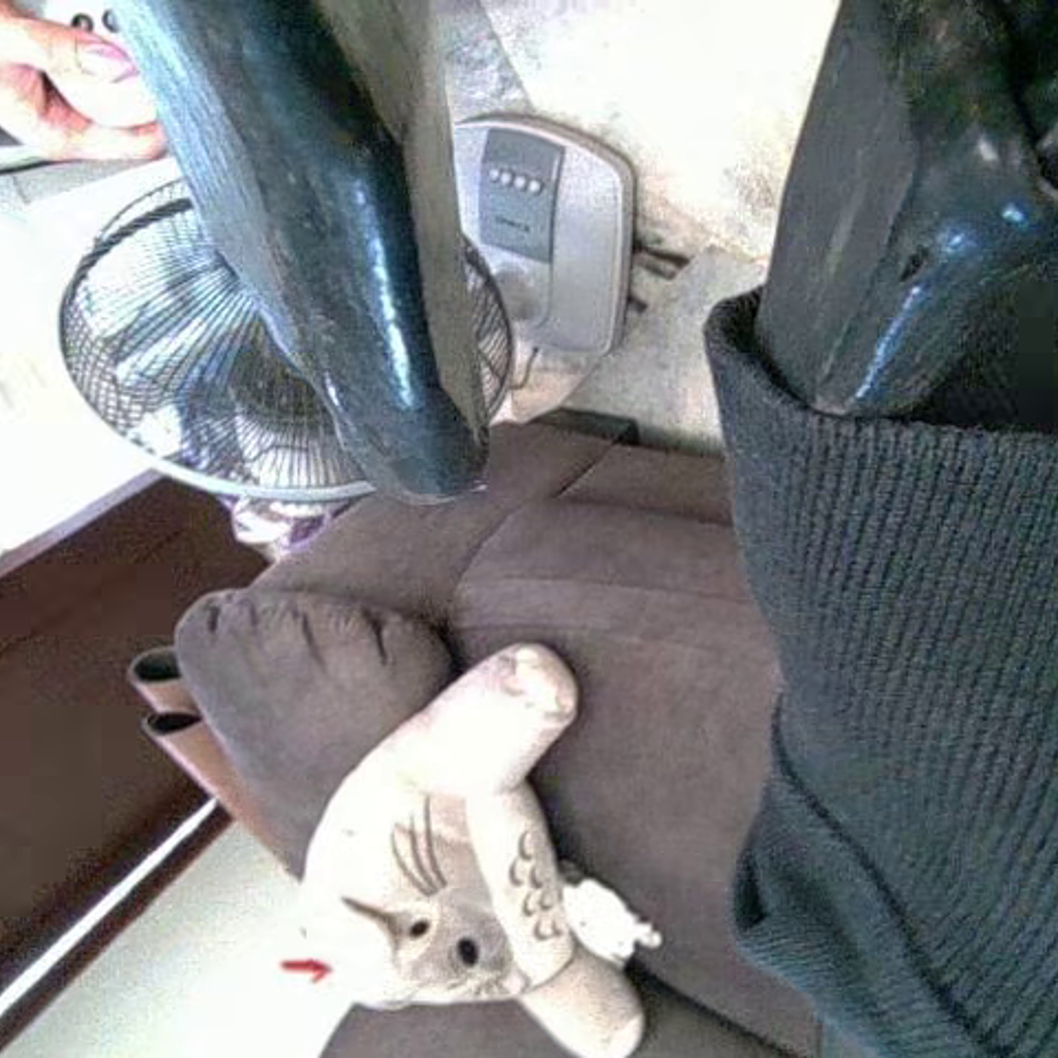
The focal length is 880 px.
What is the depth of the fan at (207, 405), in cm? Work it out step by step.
Physical span ≈ 25.1 cm
Opposite edges: (99, 238), (267, 499)
Apparent span = √((267 - 99)² + (499 - 238)²) = 310 px
Depth = focal length × physical span / apparent span = 880 × 25.1 / 310 = 71.3 cm
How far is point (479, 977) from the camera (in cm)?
75.2
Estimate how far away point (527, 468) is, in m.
0.868
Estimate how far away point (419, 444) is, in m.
0.078
